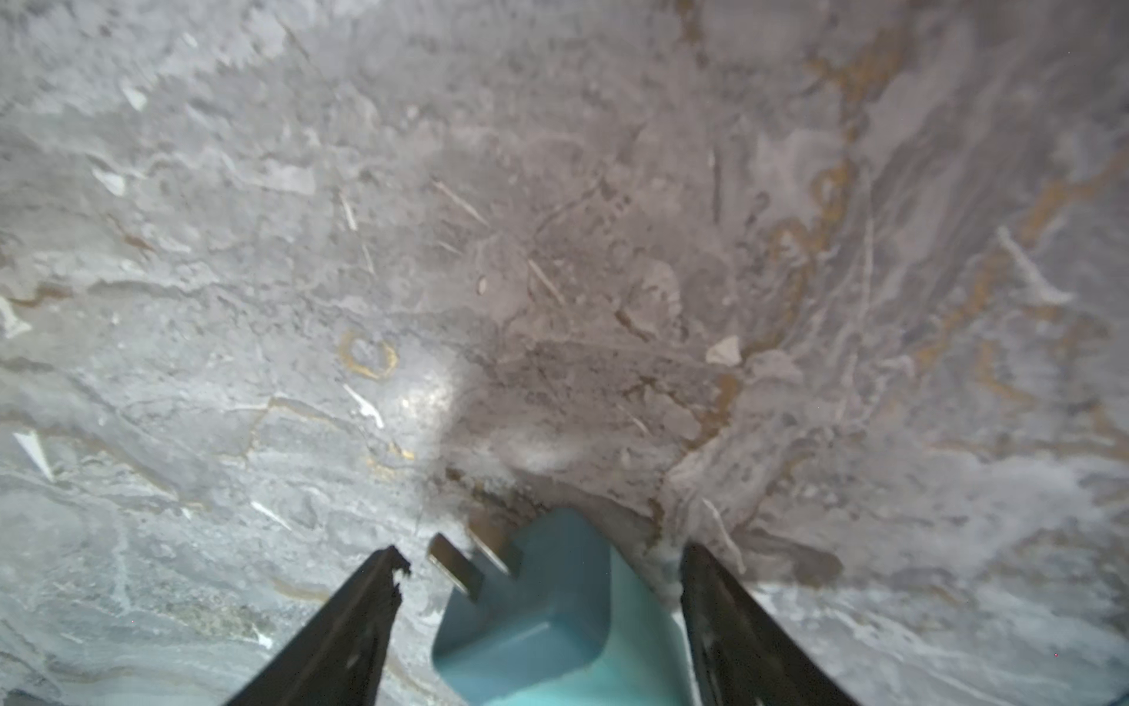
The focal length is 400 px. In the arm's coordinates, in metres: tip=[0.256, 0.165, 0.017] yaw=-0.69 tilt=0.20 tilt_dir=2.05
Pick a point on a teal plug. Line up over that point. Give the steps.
Teal plug: pixel (558, 628)
Going straight down, the gripper lands at: (549, 574)
Offset right in the picture ~ 0.004 m
Offset up in the picture ~ 0.009 m, after correcting for the viewing angle (in raw pixels, the point is below the landing spot)
Picture right, in the arm's axes = (cos(yaw), sin(yaw)) = (cos(-0.69), sin(-0.69)) = (0.771, -0.637)
Picture up, in the arm's axes = (-sin(yaw), cos(yaw)) = (0.637, 0.771)
Move = offset right * picture right + offset up * picture up = 0.004 * (0.771, -0.637) + 0.009 * (0.637, 0.771) = (0.009, 0.004) m
New position = tip + move = (0.256, 0.165) + (0.009, 0.004) = (0.265, 0.169) m
Distance to move = sqrt(0.009**2 + 0.004**2) = 0.010 m
Lined up before moving (within 0.02 m)? 0.010 < 0.02, so yes
